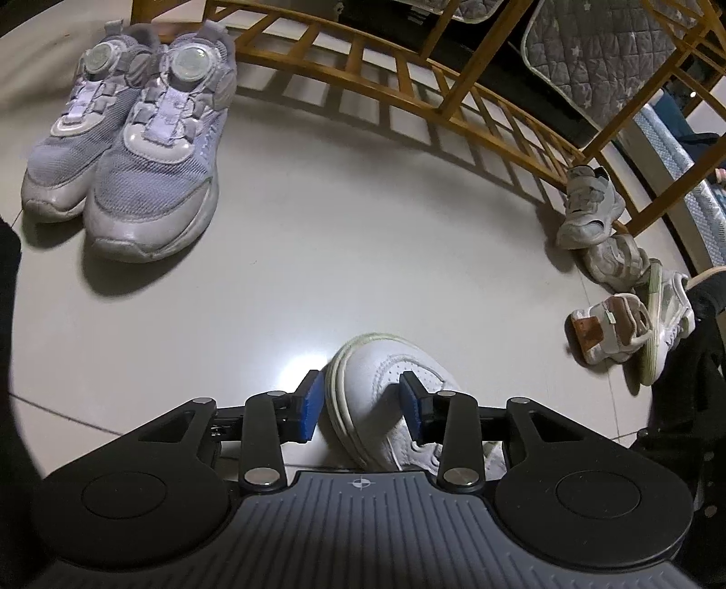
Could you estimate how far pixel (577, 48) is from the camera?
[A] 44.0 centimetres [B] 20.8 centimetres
A
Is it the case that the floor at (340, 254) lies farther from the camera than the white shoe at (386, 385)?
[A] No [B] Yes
B
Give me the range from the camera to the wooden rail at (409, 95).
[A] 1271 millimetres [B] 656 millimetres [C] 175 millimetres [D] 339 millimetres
D
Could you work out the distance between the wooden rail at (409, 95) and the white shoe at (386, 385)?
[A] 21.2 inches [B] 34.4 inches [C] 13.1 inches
C
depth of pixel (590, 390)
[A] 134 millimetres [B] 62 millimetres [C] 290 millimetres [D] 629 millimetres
C
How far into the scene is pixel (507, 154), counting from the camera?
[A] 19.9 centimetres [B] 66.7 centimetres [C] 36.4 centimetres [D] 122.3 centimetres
C
